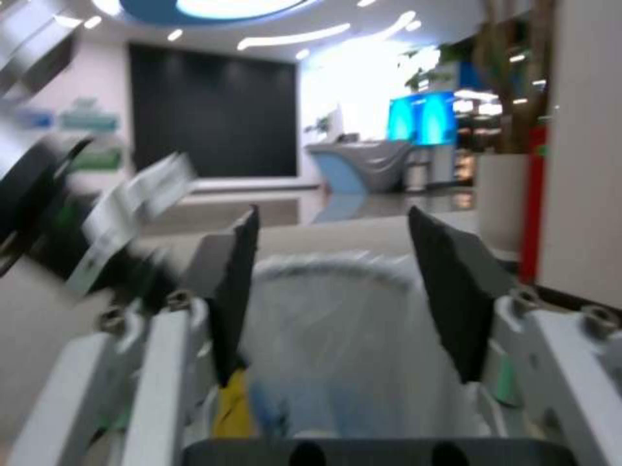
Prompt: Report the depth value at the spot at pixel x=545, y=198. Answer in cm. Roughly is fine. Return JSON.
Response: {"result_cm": 125}

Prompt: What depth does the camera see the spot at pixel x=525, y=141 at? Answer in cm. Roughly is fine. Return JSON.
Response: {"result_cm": 160}

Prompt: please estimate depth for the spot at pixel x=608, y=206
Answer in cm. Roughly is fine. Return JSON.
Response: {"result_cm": 107}

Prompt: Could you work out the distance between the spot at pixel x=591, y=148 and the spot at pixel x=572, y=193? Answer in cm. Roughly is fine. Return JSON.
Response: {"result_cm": 13}

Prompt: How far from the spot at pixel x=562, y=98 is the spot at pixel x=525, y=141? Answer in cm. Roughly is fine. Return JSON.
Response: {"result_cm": 45}

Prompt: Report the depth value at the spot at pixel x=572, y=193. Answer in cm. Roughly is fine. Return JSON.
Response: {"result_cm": 117}

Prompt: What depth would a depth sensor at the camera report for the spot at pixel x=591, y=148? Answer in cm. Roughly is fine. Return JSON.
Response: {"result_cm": 111}

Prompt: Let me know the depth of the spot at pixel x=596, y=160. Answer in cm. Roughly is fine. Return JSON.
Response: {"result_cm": 110}

